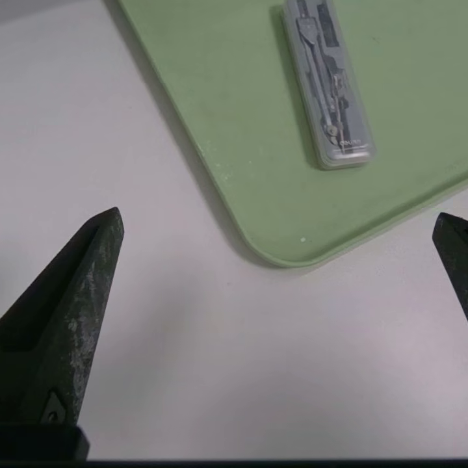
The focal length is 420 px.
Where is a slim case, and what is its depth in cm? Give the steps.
Pixel: (329, 88)
Edge pixels: (300, 88), (353, 74)
Size in pixels = √((353 - 300)² + (88 - 74)²) = 55 px
Physical size ≈ 3.7 cm
Distance = focal length · physical size / size in pixels = 420 · 3.7 / 55 = 28.3 cm
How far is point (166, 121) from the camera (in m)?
0.260
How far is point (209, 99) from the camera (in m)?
0.266
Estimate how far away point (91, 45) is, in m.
0.265
